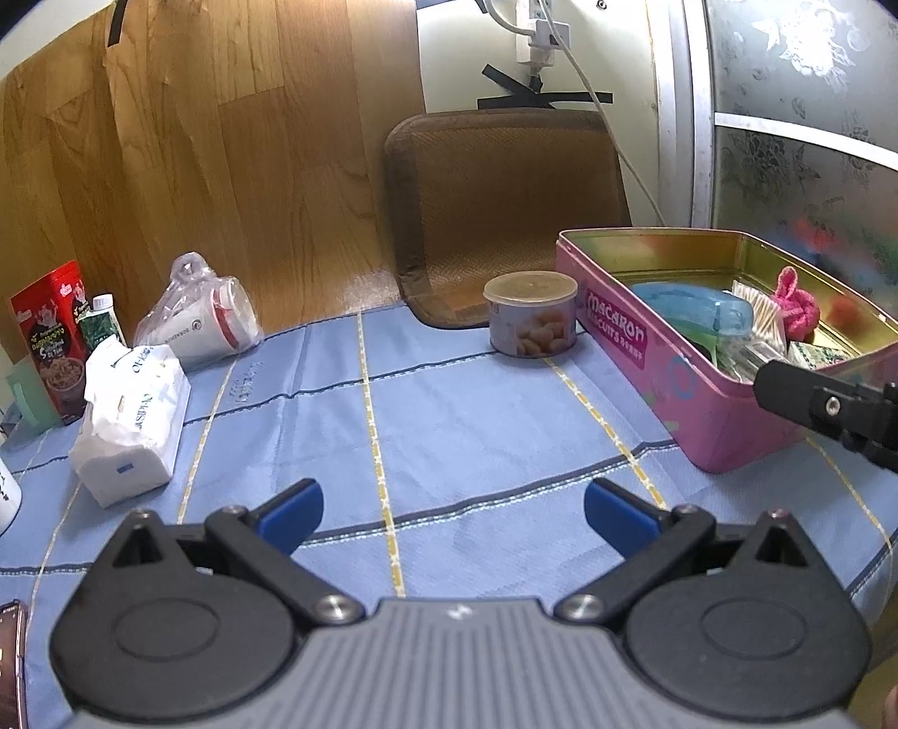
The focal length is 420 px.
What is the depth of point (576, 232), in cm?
43.0
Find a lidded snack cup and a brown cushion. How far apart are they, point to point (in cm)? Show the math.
Lidded snack cup: pixel (530, 314), depth ≈ 33.8 cm
Brown cushion: pixel (505, 212), depth ≈ 52.1 cm
Difference across the image ≈ 17.2 cm
Depth difference = 52.1 - 33.8 = 18.3 cm
Total distance = sqrt(difference across the image^2 + depth difference^2) = sqrt(17.2^2 + 18.3^2) = 25.1 cm
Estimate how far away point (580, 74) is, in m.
0.39
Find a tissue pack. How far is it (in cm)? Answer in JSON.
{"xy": [132, 419], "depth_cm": 25.1}
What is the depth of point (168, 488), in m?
0.26
